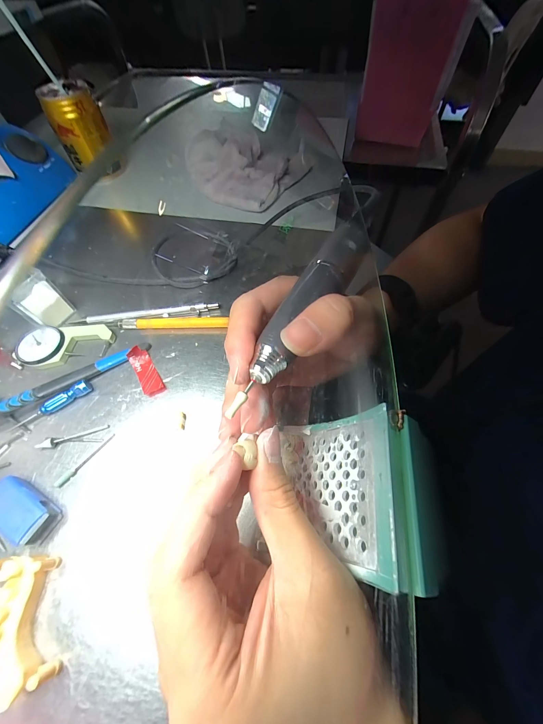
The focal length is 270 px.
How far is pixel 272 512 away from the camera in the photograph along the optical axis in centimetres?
11.5

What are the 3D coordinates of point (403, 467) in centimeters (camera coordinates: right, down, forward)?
(6.4, 5.1, 13.2)

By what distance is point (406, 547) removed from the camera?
117 mm

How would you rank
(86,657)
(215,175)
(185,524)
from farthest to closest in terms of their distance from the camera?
1. (215,175)
2. (86,657)
3. (185,524)

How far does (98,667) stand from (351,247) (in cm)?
26.8

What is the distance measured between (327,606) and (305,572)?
0.042 ft

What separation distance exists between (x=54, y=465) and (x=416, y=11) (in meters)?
0.76

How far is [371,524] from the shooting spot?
120mm

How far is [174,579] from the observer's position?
0.283 ft

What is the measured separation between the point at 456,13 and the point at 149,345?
0.82 meters

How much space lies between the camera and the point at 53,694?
0.14 meters

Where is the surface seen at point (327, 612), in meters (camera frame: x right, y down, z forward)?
(0.020, 0.091, 0.098)

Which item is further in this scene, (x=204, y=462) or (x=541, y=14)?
(x=541, y=14)

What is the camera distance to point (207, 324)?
0.25 m

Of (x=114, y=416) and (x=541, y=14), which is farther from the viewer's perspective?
(x=541, y=14)

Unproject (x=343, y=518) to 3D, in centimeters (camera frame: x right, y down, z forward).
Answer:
(3.5, 7.7, 13.4)

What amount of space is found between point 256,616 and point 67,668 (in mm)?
131

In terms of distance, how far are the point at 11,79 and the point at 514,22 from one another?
2.29 meters

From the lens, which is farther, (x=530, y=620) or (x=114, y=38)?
(x=114, y=38)

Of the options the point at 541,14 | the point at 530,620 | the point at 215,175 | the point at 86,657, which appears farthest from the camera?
the point at 541,14

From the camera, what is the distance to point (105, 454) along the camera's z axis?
19.6 cm

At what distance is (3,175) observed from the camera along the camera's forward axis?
1.014 feet

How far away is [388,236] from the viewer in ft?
2.05
